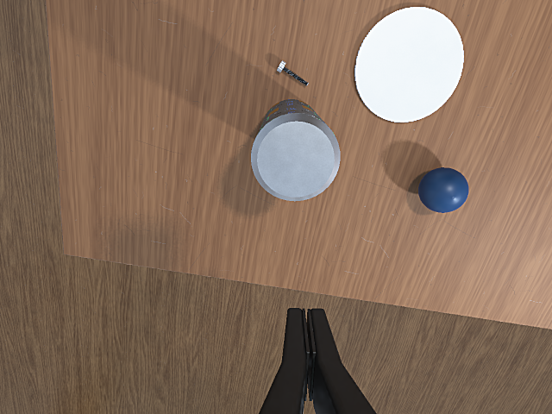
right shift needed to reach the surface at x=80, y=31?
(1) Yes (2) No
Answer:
2
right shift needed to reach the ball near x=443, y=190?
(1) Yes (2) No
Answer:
1
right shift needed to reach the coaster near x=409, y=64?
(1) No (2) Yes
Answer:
2
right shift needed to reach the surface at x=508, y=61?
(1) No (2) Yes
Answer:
2
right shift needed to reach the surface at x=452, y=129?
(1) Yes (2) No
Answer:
1
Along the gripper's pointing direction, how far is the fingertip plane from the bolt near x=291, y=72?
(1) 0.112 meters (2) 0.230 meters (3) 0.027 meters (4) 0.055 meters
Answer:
2
